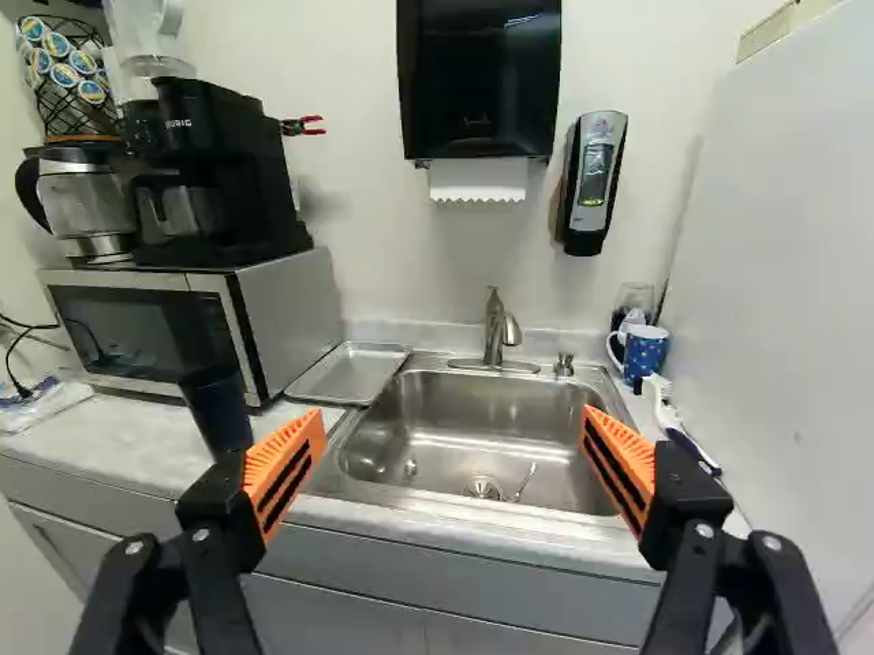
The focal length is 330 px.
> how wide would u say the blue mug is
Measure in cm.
15.3
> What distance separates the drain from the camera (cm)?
79.9
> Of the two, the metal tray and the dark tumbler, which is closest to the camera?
dark tumbler
